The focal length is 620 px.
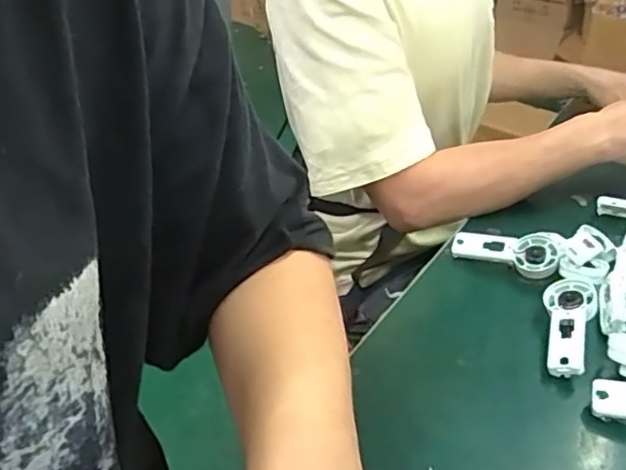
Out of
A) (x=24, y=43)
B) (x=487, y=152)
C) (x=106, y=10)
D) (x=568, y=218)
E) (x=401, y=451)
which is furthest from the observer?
(x=568, y=218)

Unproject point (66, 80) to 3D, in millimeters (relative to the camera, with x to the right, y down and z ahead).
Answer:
(-89, -56, 230)

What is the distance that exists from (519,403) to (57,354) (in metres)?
0.312

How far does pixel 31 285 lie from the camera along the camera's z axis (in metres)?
0.224

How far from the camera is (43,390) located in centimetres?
23.5

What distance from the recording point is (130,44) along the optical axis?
9.84 inches

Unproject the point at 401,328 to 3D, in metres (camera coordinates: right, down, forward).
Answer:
(0.071, 0.075, 0.492)

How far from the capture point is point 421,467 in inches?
14.77

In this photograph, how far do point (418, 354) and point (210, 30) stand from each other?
0.279m

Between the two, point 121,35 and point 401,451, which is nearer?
point 121,35

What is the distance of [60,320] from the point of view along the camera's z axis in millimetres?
238

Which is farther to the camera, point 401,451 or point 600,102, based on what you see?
point 600,102

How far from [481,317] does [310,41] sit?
0.978 feet

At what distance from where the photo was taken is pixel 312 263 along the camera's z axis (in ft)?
1.258

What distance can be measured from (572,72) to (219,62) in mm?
777

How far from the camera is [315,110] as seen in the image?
606mm

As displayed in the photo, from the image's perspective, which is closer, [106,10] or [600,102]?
[106,10]

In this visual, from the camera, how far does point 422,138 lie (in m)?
0.624

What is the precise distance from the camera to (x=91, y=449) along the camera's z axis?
26.4cm

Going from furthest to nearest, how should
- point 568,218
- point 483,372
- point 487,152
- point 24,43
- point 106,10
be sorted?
1. point 568,218
2. point 487,152
3. point 483,372
4. point 106,10
5. point 24,43

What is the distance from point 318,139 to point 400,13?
0.152m

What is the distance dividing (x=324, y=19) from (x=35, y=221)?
41.4 centimetres

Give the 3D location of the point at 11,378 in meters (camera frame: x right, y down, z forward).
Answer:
(-0.104, 0.049, 0.221)
